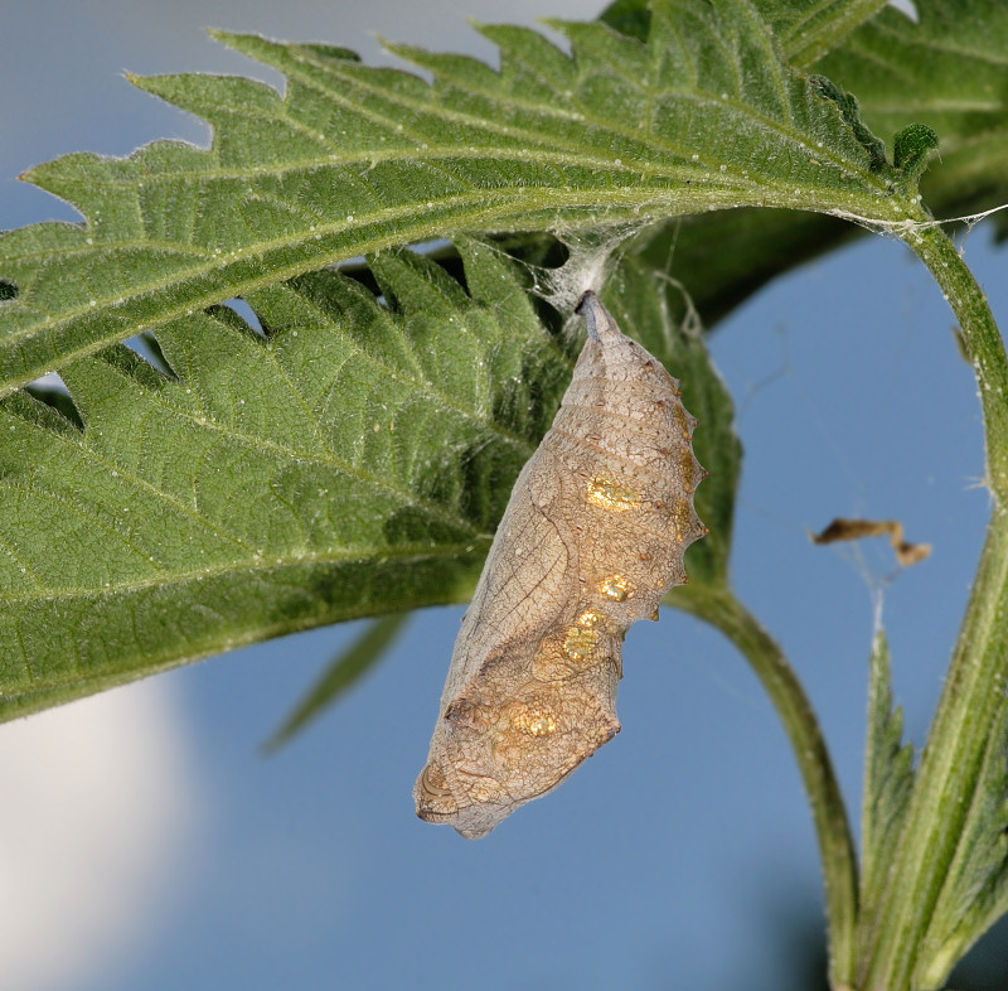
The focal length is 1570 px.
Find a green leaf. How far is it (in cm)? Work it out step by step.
Position in the image: (882, 793)
Opposite edges: (867, 955), (885, 634)
Apparent span = sqrt((885 - 867)^2 + (955 - 634)^2) = 322 px
Real span: about 1.2 cm
Depth = focal length * real span / apparent span = 1570 * 1.2 / 322 = 5.9 cm
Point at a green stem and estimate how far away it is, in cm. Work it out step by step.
Position in the image: (805, 757)
Opposite edges: (726, 590), (851, 976)
Apparent span = sqrt((851 - 726)^2 + (976 - 590)^2) = 406 px
Real span: about 1.7 cm
Depth = focal length * real span / apparent span = 1570 * 1.7 / 406 = 6.6 cm
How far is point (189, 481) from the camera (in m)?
0.056
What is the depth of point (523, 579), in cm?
5.5
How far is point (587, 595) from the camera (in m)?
0.054
